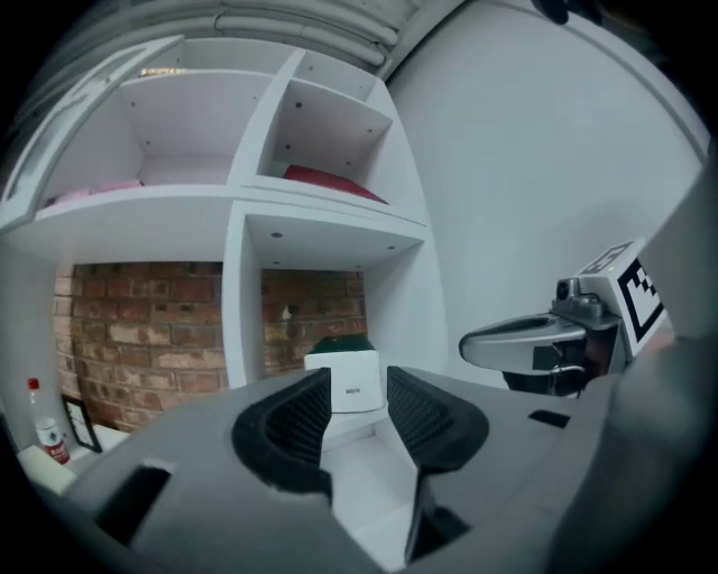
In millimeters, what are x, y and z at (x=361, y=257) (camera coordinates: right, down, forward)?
(4, -57, 329)

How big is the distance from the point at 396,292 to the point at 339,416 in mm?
235

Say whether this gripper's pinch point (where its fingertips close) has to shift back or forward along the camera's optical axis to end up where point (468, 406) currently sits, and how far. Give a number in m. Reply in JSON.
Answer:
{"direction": "back", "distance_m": 0.057}

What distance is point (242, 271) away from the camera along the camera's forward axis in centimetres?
15.3

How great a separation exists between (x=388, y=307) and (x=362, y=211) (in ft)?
0.695

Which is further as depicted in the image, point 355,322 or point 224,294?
point 355,322

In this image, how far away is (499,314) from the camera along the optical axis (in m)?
0.440

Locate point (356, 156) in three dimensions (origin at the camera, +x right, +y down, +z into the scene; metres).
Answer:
(-0.010, -0.381, 0.425)

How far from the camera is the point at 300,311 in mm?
446

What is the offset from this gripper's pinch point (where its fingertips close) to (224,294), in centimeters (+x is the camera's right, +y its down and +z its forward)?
(-12.9, -4.6, 1.9)

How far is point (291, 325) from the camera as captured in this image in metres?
0.429

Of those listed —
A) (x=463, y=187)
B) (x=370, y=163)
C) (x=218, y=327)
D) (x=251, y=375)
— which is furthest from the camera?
(x=463, y=187)

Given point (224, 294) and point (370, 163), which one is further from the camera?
point (370, 163)

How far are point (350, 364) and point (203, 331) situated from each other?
1.319 feet

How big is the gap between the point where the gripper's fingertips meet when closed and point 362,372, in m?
0.082

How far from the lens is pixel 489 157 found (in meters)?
0.420

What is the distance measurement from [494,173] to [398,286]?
21.62 inches

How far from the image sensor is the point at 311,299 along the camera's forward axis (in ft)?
1.527

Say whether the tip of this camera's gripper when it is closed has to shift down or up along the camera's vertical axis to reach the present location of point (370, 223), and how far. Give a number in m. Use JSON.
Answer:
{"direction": "up", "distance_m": 0.136}

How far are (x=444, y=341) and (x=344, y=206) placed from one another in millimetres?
257

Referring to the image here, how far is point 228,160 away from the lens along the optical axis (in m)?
0.333

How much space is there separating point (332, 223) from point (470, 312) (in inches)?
22.03

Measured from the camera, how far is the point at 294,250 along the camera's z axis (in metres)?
0.259

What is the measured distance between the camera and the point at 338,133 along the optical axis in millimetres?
345

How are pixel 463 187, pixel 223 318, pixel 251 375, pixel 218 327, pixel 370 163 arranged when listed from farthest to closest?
pixel 463 187 > pixel 370 163 > pixel 218 327 > pixel 251 375 > pixel 223 318

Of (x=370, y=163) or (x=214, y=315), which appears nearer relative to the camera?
(x=214, y=315)

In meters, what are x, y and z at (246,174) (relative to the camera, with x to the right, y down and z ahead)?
(-0.124, -0.123, 0.145)
